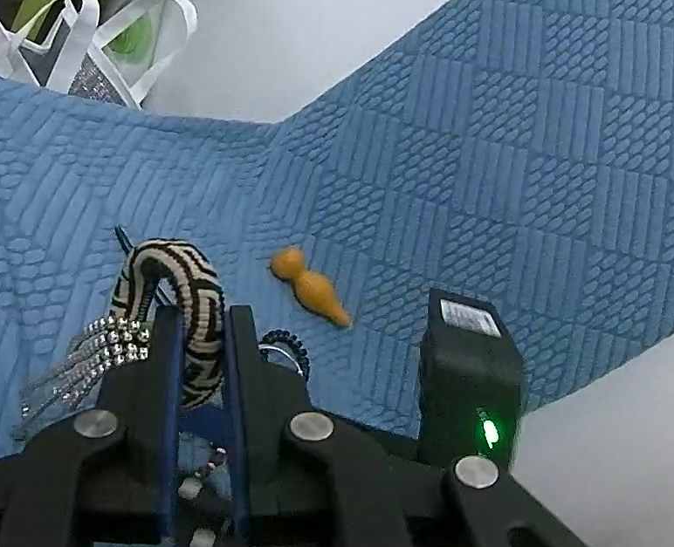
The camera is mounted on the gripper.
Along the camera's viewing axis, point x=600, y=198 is 38.9 cm out.
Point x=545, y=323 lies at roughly 40.9 cm from the camera.
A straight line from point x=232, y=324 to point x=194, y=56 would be 75.3 cm long.
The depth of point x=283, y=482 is 7.5 cm.
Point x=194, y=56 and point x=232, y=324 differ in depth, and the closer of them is point x=232, y=324.
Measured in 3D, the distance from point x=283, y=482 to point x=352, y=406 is 37.4 cm.
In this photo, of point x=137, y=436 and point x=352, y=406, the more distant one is point x=352, y=406.
